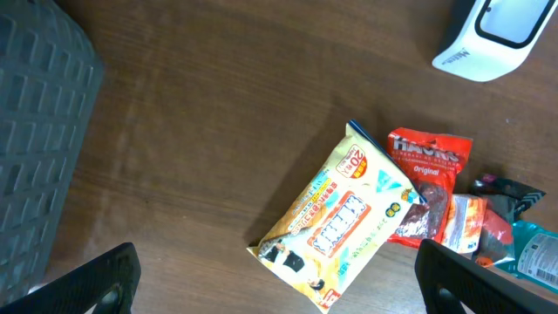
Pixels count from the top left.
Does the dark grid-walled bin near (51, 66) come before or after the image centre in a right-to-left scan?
after

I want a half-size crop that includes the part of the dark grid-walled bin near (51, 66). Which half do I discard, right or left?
right

